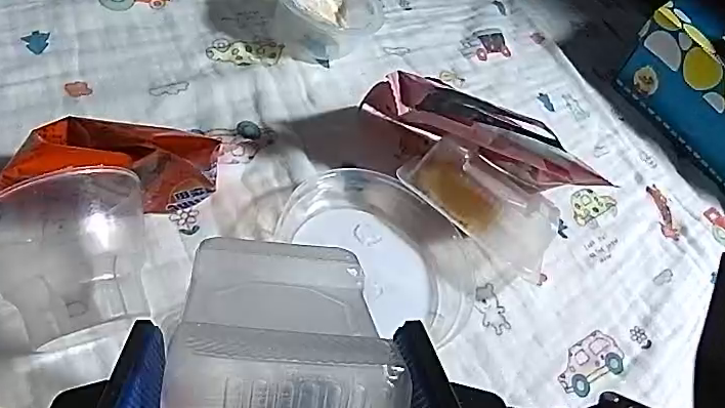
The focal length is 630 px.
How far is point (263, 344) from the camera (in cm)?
11.3
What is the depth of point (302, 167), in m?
0.313
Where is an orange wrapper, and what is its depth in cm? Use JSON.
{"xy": [174, 163], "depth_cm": 22.6}
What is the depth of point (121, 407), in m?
0.088
